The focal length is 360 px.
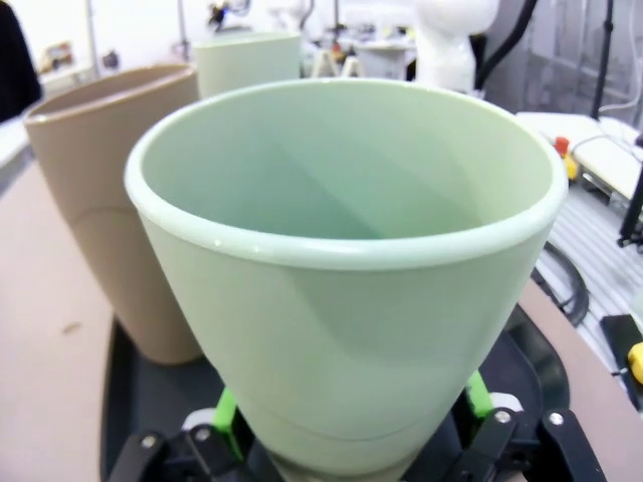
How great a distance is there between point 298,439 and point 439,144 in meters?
0.082

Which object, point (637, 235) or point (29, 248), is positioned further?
point (637, 235)

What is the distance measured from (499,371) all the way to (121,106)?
232 mm

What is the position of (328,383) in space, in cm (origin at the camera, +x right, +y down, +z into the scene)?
(0.1, 2.4, 6.1)

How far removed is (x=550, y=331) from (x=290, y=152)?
0.221 m

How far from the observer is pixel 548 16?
2272 millimetres

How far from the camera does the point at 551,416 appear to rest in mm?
82

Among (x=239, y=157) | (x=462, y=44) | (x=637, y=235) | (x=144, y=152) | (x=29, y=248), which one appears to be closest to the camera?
(x=144, y=152)

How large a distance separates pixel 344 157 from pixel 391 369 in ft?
0.196

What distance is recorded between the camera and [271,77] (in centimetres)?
23.7

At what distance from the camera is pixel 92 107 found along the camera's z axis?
100 millimetres

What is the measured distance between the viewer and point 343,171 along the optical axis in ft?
0.327

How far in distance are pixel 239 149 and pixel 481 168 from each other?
0.060m

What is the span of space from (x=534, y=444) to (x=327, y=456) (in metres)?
0.058

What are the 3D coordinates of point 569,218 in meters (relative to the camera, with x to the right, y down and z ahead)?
(0.470, -0.053, 0.585)

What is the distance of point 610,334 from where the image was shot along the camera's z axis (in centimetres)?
35.9

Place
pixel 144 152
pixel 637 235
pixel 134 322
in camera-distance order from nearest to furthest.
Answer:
1. pixel 144 152
2. pixel 134 322
3. pixel 637 235

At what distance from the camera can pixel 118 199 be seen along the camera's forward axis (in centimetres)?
12.2

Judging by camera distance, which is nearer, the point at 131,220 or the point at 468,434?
the point at 468,434

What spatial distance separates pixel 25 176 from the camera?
1.524ft

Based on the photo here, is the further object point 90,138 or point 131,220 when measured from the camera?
point 131,220

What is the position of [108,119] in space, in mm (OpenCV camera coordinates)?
(-73, -43, 105)

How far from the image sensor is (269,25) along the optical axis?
2096 millimetres
